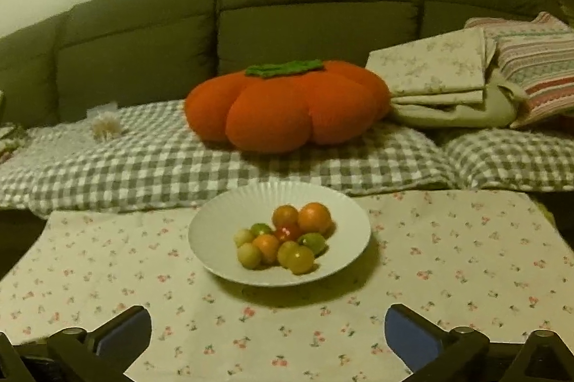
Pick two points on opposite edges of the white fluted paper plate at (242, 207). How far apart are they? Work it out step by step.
Physical size ≈ 20.4 cm
Edge pixels: (190, 245), (368, 222)
Size in pixels = sqrt((368 - 190)^2 + (245 - 222)^2) = 179 px
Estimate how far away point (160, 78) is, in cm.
98.6
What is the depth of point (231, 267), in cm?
38.3
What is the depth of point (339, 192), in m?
0.47
